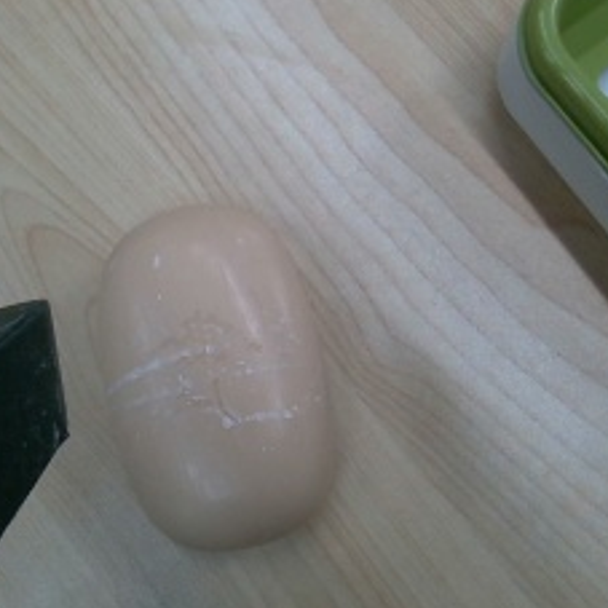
If the centre marker had to be moved to sit on the beige oval soap bar, should the marker go right or left? -> left
Viewed in portrait after an anticlockwise quarter-turn, does the beige oval soap bar lie toward the bottom or top? -> bottom
